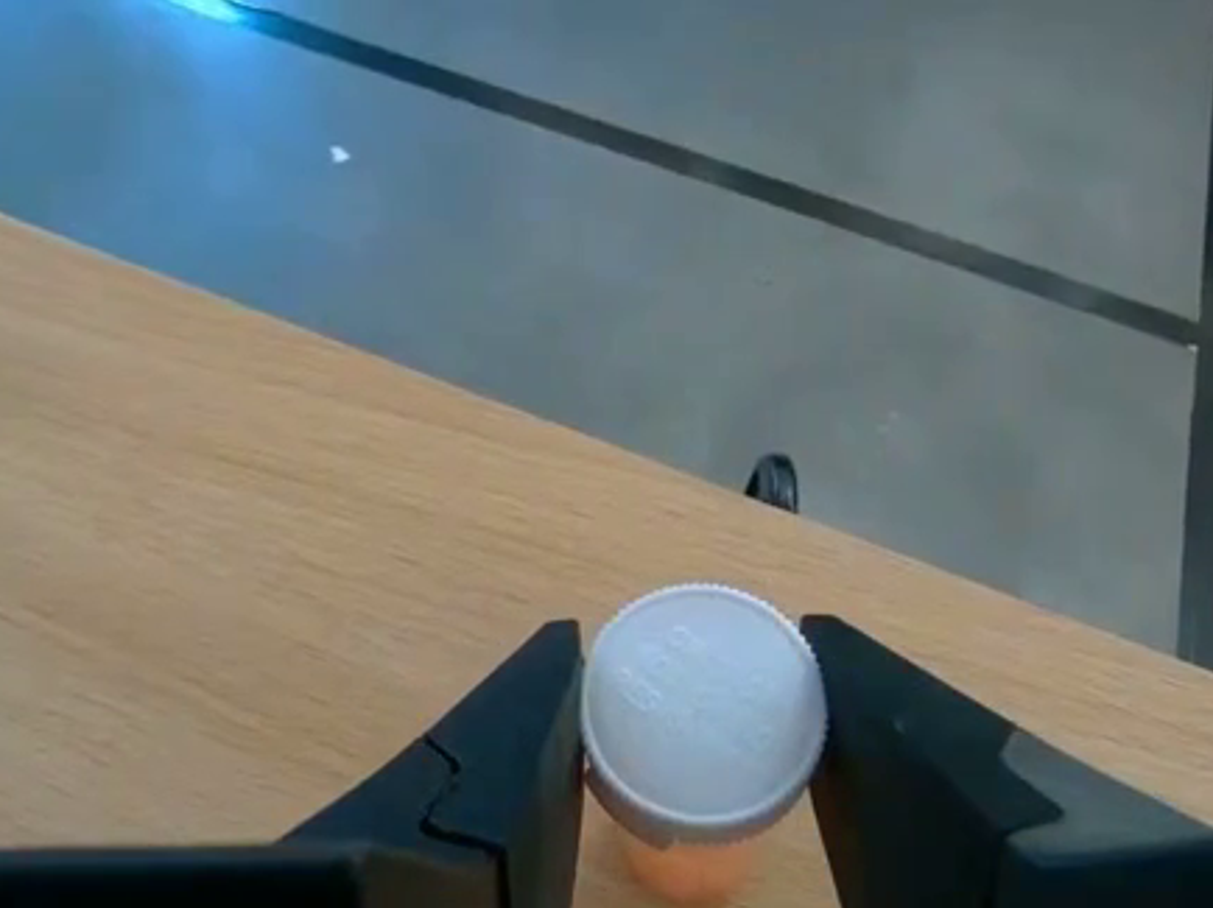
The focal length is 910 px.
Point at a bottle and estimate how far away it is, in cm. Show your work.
Position in the image: (702, 694)
Endpoints: (585, 744), (823, 744)
Apparent size = 823 - 585 = 238 px
True size ~ 2.3 cm
Distance = focal length * true size / apparent size = 910 * 2.3 / 238 = 8.8 cm
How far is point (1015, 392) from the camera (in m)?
1.496
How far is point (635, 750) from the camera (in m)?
0.089
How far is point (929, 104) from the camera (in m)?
1.869
